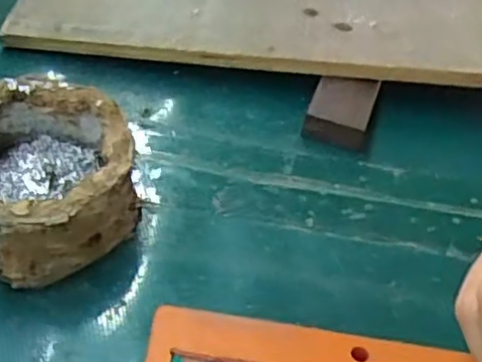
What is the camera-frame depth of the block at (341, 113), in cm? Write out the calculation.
Edge pixels: (356, 78), (338, 146)
Actual size parallel to the image plane ~ 3.6 cm
Size in pixels = sqrt((356 - 338)**2 + (146 - 78)**2) = 70 px
Focal length ~ 670 px
Distance from the camera = focal length * actual size / size in pixels = 670 * 3.6 / 70 = 34.5 cm
